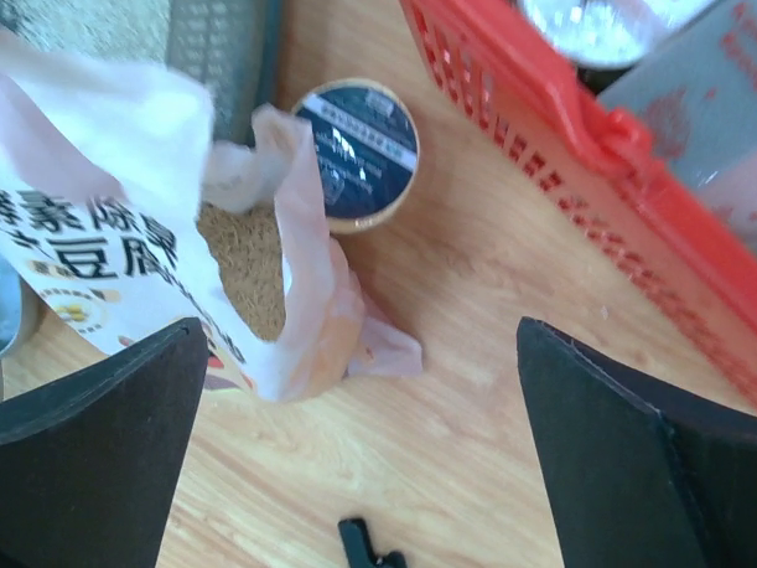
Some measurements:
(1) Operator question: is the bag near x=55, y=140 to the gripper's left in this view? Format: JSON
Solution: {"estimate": true}
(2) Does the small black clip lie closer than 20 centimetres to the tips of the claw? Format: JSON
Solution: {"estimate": false}
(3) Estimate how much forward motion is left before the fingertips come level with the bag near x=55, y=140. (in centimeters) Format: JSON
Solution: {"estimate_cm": 7.9}
